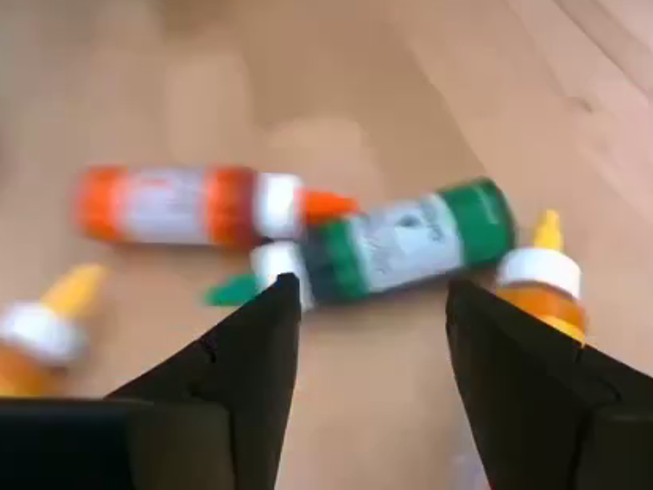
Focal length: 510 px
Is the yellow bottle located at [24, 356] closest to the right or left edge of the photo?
left
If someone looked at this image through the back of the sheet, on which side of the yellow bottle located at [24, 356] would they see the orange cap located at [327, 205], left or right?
left
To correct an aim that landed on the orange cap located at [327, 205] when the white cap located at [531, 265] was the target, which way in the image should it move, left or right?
right
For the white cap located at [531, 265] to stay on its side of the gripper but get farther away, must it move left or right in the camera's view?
right
